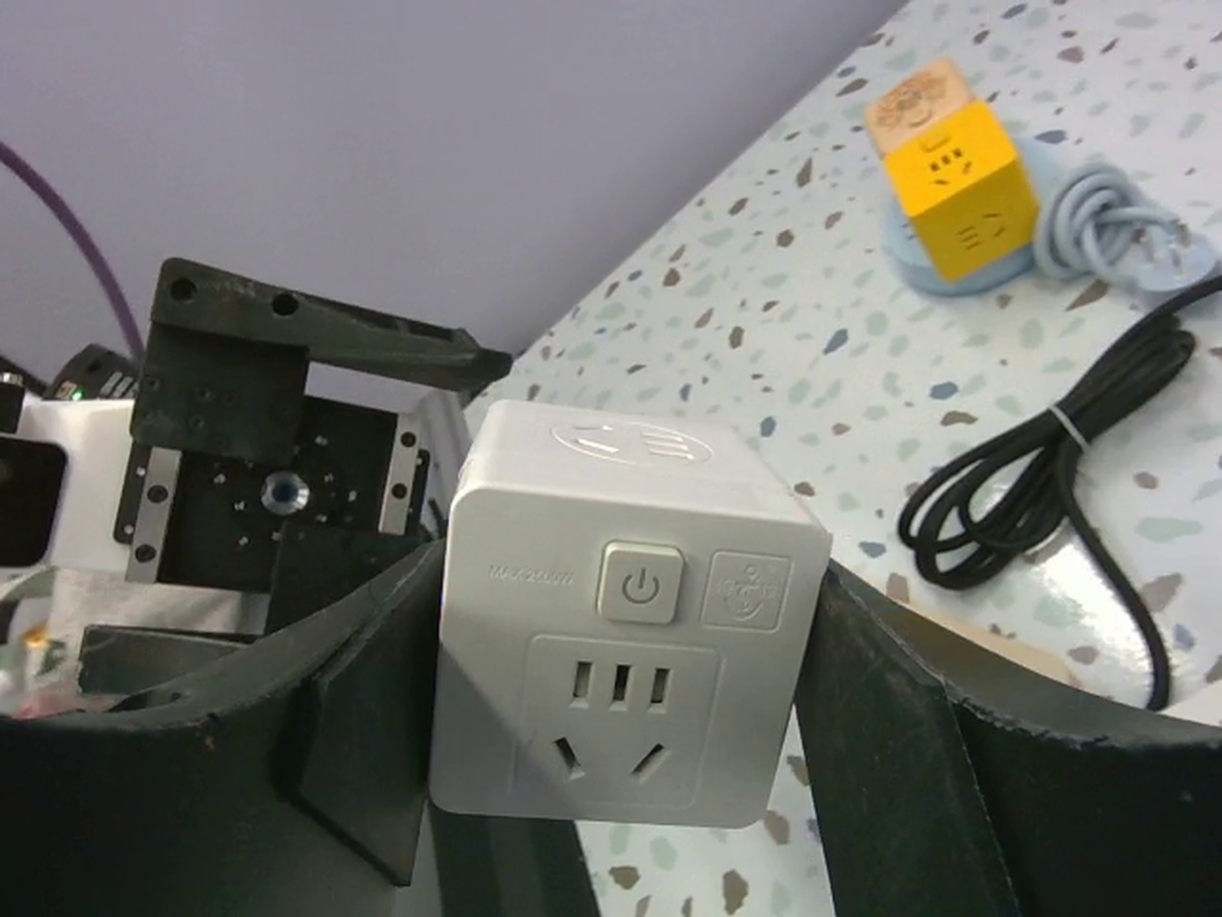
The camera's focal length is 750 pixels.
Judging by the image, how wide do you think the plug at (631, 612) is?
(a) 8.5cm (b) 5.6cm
b
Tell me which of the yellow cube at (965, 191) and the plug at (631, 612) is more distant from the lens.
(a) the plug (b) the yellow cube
b
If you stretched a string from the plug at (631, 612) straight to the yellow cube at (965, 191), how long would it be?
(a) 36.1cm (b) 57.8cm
a
